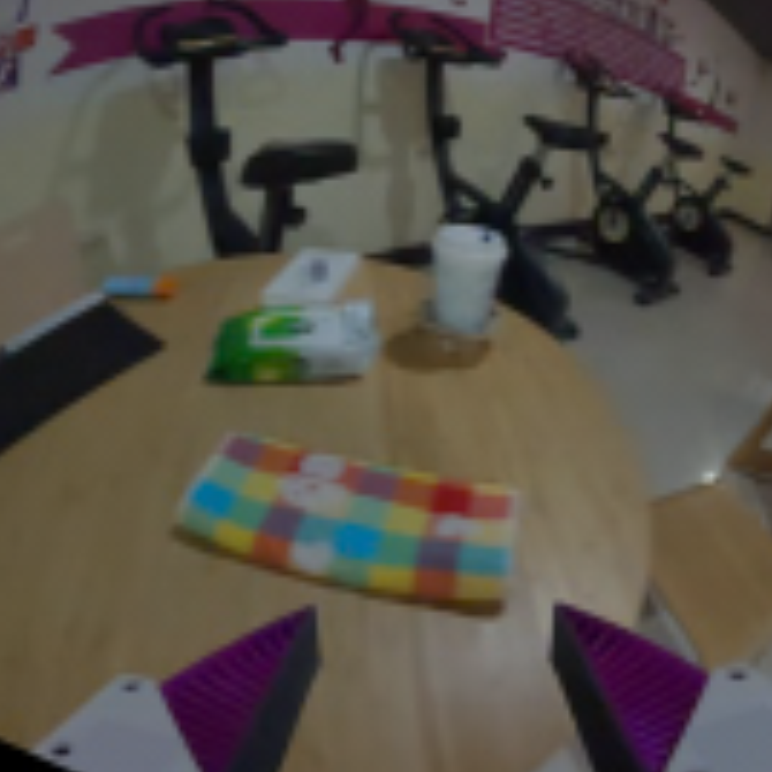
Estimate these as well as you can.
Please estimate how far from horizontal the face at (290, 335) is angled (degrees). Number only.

4

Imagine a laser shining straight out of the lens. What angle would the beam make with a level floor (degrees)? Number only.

36

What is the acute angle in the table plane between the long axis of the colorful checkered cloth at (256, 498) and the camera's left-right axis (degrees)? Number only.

13

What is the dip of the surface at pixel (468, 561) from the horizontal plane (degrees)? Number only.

7

